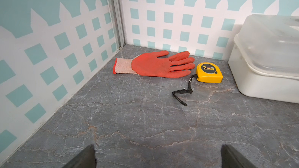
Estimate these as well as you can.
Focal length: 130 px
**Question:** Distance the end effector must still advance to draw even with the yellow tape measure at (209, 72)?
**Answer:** 8.8 inches

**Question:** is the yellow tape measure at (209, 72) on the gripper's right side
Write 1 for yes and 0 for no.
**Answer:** 1

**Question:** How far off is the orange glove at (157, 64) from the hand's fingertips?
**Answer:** 10.8 inches

